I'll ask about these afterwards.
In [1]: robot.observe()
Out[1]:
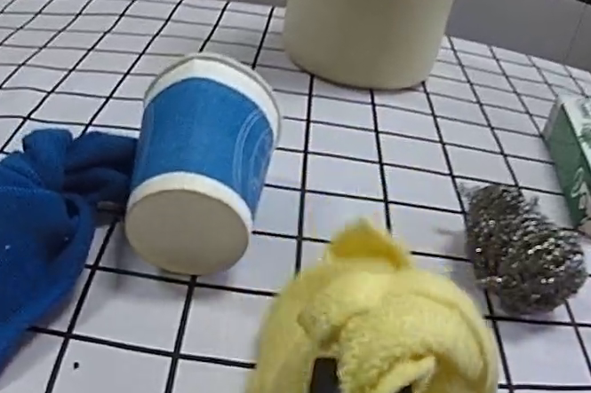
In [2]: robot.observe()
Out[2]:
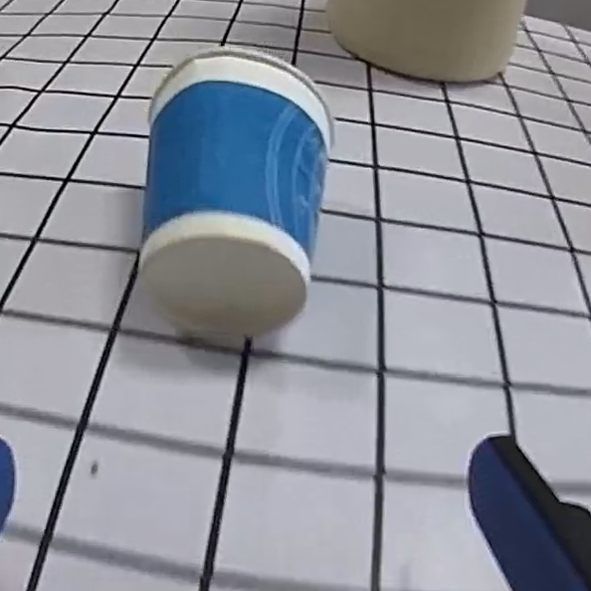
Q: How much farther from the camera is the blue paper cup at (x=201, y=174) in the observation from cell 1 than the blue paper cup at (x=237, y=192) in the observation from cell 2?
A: 1.0 inches
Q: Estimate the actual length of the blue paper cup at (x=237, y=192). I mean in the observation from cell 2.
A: 4.0 inches
